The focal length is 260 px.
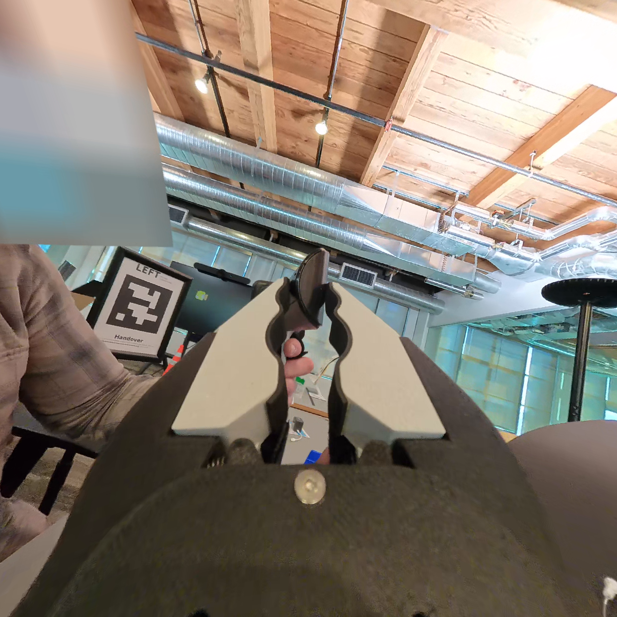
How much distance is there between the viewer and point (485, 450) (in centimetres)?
6.0

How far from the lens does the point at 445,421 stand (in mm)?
66

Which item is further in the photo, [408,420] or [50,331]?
[50,331]

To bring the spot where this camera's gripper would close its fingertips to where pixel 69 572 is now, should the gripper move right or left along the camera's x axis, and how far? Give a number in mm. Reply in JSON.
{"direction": "left", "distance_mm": 39}

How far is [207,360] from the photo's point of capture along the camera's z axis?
0.270ft

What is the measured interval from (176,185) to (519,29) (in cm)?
369.4

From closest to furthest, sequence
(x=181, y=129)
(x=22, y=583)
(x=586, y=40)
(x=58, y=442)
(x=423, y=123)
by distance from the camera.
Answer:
(x=22, y=583)
(x=58, y=442)
(x=586, y=40)
(x=423, y=123)
(x=181, y=129)

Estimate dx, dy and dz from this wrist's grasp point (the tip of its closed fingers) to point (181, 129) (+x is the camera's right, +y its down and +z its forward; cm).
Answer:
(-138.2, -192.4, 265.4)

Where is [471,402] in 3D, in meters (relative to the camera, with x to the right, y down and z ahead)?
(0.045, 0.026, 0.071)

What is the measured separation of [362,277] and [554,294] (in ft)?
11.083

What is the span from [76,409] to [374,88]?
295.8 centimetres

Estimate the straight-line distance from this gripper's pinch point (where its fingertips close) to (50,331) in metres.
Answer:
0.415

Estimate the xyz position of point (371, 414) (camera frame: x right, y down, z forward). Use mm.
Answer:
(17, 27, 67)

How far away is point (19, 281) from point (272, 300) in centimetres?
39.8

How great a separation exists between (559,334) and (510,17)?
486.9 cm

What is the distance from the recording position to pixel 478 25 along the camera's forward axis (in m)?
1.305

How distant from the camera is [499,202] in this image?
304.9 cm

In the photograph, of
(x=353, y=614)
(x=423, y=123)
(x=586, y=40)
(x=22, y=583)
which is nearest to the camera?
(x=353, y=614)

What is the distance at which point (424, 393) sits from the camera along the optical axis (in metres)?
0.073

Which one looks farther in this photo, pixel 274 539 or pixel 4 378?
pixel 4 378

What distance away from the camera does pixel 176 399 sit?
2.76 inches

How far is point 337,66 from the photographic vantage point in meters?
2.191

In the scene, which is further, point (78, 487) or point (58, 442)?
point (78, 487)

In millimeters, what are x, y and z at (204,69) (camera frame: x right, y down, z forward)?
(-1044, -2397, 2600)

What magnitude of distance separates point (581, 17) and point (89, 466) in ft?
11.752

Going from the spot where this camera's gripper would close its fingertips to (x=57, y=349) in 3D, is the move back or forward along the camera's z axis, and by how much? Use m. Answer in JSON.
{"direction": "forward", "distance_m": 0.217}

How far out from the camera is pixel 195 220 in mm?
4874
